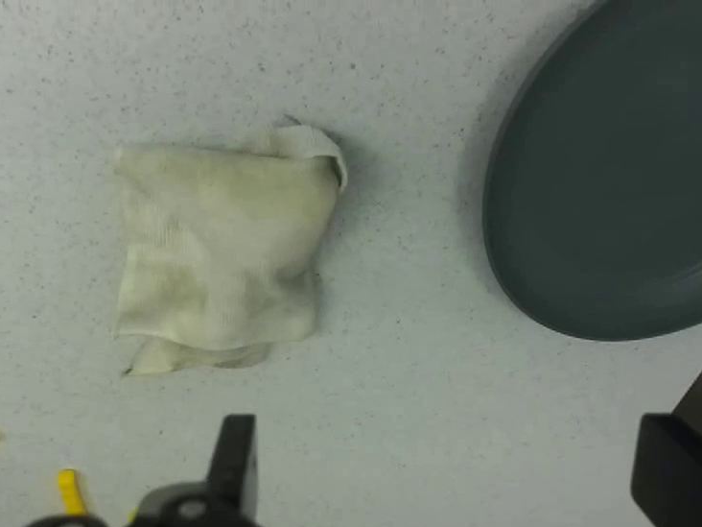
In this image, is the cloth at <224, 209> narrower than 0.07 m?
No.
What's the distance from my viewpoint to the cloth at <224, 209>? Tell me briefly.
Approximately 0.411 m.
